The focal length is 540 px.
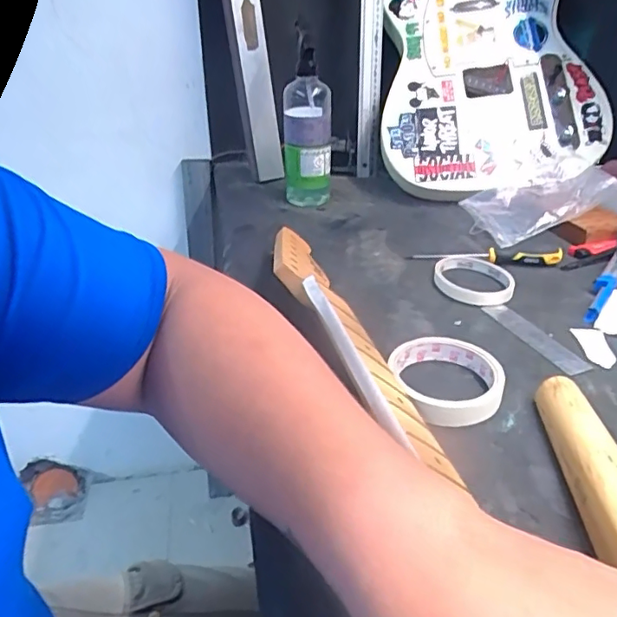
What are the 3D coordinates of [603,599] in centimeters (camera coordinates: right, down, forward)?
(9.7, 9.6, 17.9)

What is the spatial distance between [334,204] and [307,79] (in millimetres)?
183

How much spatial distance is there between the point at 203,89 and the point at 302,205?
0.32 metres

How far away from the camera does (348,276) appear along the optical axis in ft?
2.03

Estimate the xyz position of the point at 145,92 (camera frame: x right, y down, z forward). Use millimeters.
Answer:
(-273, -361, 907)

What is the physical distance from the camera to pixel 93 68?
874 mm

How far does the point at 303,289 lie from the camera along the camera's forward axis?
0.47m

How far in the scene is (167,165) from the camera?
3.083 ft

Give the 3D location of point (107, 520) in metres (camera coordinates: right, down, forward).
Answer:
(-0.469, 0.495, 1.269)

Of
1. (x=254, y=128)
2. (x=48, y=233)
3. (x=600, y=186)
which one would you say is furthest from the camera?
(x=254, y=128)

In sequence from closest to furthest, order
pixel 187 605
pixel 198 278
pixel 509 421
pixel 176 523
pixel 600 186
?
1. pixel 198 278
2. pixel 509 421
3. pixel 187 605
4. pixel 600 186
5. pixel 176 523

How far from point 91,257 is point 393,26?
69.7 centimetres

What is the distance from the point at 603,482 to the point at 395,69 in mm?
713

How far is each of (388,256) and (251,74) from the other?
0.40m

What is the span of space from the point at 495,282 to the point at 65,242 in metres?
0.44

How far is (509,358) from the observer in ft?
1.55

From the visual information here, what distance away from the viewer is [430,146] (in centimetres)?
78.5

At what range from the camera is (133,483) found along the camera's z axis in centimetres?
132.4

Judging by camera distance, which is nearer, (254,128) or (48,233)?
(48,233)

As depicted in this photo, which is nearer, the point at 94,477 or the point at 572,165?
the point at 572,165

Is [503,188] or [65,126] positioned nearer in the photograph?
[503,188]

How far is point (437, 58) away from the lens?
2.610 ft

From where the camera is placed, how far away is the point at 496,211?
2.320 ft
